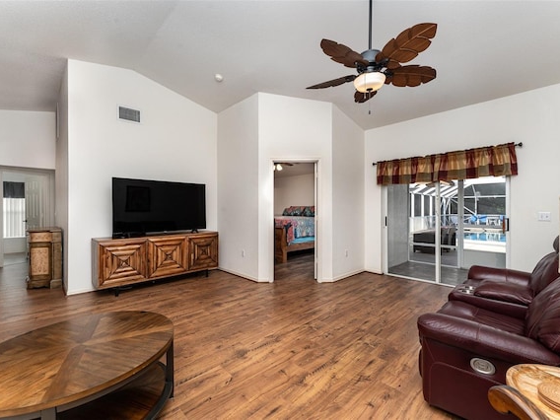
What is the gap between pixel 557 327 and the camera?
122 centimetres

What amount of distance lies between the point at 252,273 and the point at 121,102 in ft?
11.5

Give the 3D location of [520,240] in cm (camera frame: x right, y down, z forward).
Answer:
(336, 42, 347)

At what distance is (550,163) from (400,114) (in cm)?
211

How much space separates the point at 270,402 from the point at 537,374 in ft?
4.67

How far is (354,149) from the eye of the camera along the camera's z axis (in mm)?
4860

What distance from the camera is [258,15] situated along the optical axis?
276 centimetres

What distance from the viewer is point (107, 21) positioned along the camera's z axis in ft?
10.1

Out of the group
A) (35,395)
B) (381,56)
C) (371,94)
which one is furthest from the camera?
(371,94)

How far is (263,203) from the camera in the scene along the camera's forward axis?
434cm

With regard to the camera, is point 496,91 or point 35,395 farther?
point 496,91

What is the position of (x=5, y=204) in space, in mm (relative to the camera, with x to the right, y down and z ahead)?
(-6393, -128, 6279)

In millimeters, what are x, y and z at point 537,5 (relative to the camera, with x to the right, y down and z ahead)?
(2263, -1794, 2168)

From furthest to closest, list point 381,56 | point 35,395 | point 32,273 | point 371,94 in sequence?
point 32,273 → point 371,94 → point 381,56 → point 35,395

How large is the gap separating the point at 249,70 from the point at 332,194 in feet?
7.55

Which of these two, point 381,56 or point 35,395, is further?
point 381,56

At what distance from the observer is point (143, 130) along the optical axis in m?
4.50

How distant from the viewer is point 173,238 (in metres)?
4.26

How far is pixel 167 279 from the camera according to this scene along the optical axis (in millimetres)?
4571

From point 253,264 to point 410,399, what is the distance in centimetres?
307

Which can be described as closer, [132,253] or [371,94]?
[371,94]

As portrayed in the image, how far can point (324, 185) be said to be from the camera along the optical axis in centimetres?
436

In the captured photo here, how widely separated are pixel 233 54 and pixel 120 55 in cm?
173
